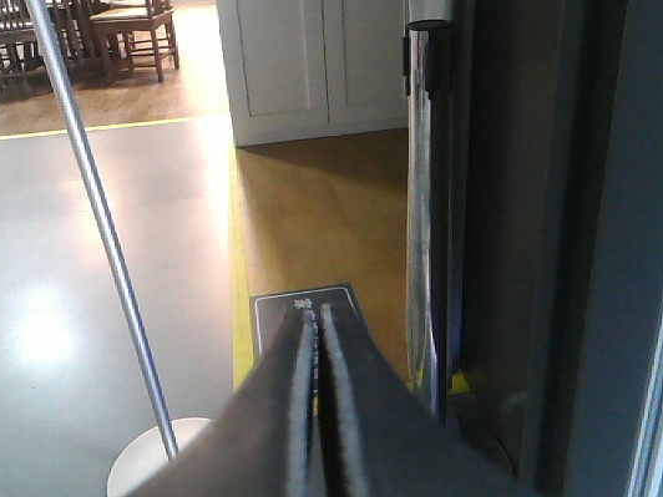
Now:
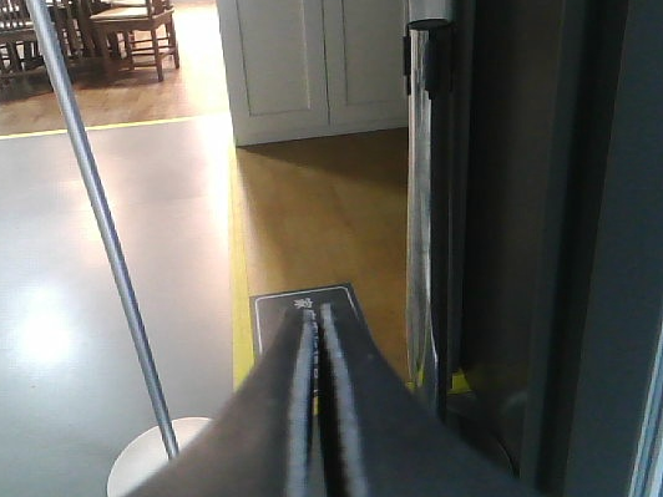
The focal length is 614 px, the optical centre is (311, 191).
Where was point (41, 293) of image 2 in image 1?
[41, 293]
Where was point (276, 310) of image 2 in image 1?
[275, 311]
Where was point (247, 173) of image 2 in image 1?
[247, 174]
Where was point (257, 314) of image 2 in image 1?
[257, 314]
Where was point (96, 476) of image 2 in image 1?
[96, 477]
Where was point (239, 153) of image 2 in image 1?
[239, 154]
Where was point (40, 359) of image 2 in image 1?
[40, 359]
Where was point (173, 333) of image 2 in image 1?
[173, 333]
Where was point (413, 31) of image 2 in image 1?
[412, 32]
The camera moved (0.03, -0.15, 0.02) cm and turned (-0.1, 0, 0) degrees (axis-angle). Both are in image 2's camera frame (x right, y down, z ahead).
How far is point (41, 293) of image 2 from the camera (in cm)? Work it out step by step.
Same point in image 1: (41, 293)
Lens distortion: small
Corrected for the turn = (41, 293) rotated by (0.1, 0, 0) degrees = (41, 292)
Shift in y = 292 - 293 = -1 px, too small to triangulate
Estimated depth ~ 188.8 cm
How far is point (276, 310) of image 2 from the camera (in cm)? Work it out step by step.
Same point in image 1: (275, 311)
Lens distortion: small
Corrected for the turn = (275, 311) rotated by (0.1, 0, 0) degrees = (275, 310)
Shift in x = 275 - 276 = -1 px, too small to triangulate
Estimated depth ~ 170.6 cm
